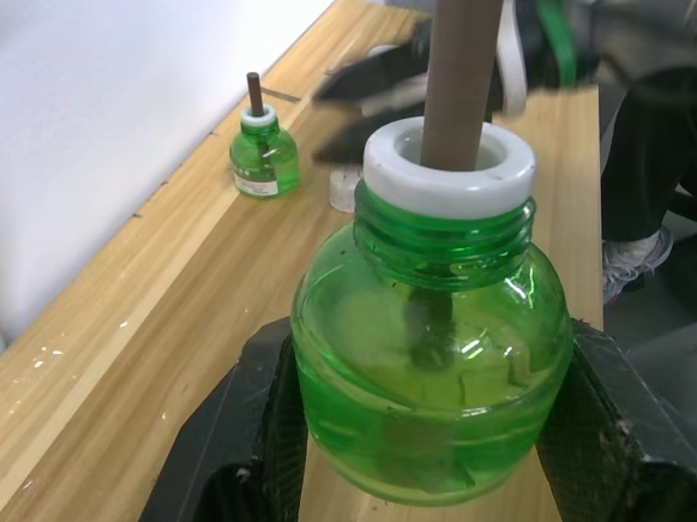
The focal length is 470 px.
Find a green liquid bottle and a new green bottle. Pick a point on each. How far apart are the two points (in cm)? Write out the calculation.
Green liquid bottle: at (431, 323), depth: about 6.3 cm
New green bottle: at (263, 150), depth: about 28.2 cm
Gap across the image: about 11.4 cm
Depth gap = 28.2 - 6.3 = 21.9 cm
Straight-line distance = sqrt(gap across the image^2 + depth gap^2) = sqrt(11.4^2 + 21.9^2) = 24.7 cm
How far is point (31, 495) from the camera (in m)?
0.20
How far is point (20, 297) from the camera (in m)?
0.24
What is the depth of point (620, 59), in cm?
22.4
